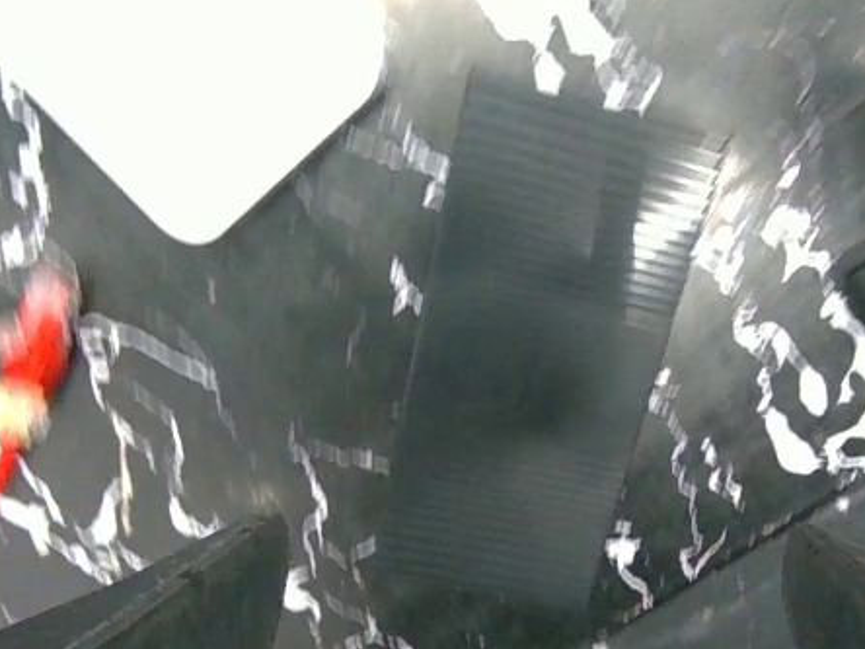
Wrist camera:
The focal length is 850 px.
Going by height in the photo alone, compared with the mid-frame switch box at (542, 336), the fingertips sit lower.
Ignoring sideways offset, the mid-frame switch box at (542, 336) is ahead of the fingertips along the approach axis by 10.0 centimetres.
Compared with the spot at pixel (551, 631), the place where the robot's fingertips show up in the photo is higher.
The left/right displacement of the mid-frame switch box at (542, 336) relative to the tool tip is 0.2 centimetres right.
